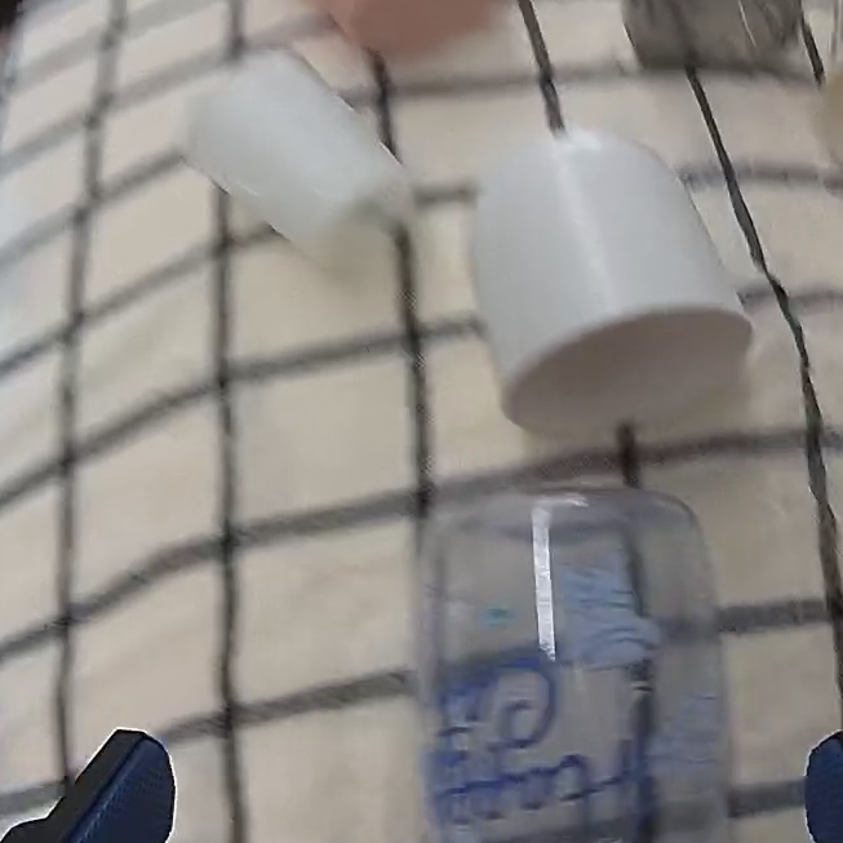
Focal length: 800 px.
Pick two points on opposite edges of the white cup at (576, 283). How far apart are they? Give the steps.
Actual size ≈ 6.2 cm
Edge pixels: (476, 308), (717, 248)
Size in the image = √((717 − 476)² + (308 − 248)²) = 248 px
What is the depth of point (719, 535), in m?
0.221
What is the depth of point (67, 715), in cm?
21.4
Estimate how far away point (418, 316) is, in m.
0.240
